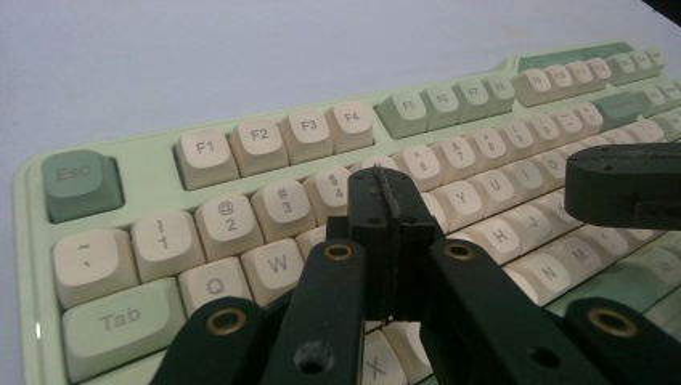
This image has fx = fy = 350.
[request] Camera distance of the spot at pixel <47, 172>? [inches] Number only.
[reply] 3.9
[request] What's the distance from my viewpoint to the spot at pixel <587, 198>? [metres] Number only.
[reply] 0.114
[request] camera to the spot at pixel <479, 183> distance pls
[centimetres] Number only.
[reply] 14.2
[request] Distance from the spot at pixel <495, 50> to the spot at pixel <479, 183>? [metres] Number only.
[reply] 0.183
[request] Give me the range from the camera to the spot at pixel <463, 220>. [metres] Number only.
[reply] 0.133
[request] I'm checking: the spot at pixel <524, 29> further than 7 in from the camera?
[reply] yes
